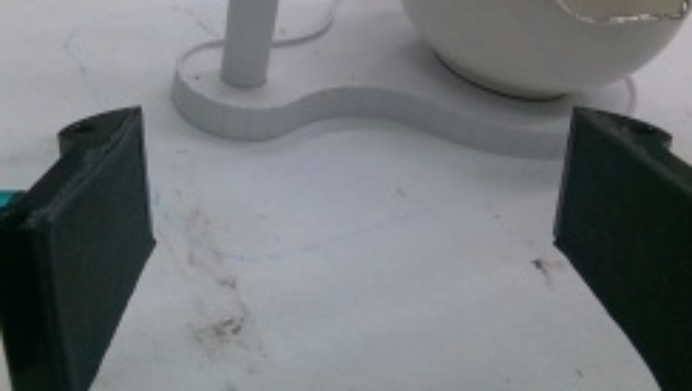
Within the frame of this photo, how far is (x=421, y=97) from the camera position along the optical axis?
0.902 ft

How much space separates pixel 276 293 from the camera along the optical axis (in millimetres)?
191

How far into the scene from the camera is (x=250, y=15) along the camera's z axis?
0.231 m

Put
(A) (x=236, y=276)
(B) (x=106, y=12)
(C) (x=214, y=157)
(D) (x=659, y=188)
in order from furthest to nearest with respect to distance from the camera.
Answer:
1. (B) (x=106, y=12)
2. (C) (x=214, y=157)
3. (A) (x=236, y=276)
4. (D) (x=659, y=188)

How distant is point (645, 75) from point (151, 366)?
1.125ft

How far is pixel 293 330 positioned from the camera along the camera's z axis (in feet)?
0.600

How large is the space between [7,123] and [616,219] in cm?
21.1

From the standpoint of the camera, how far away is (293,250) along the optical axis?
20.6 centimetres

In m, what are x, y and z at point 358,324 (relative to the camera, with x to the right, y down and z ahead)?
(0.003, 0.039, 0.191)

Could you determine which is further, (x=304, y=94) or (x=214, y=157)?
(x=304, y=94)

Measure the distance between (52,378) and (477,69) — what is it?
0.235m

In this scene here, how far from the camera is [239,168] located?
0.232 m

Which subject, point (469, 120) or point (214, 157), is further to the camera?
point (469, 120)

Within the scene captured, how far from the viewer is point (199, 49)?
0.267 m

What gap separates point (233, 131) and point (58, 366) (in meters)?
0.178

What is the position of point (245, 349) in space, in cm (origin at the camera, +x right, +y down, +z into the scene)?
(-2.8, 4.3, 17.4)

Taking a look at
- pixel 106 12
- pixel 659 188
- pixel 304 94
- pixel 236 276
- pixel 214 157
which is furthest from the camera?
pixel 106 12

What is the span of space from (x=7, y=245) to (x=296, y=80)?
0.207 m

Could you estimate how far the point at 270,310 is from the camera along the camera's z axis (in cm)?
18.7

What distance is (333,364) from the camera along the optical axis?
0.178 meters

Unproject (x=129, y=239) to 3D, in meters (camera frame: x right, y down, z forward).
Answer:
(-0.033, 0.007, 0.090)

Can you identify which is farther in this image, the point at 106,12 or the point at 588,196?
the point at 106,12

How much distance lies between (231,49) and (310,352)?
0.414 feet
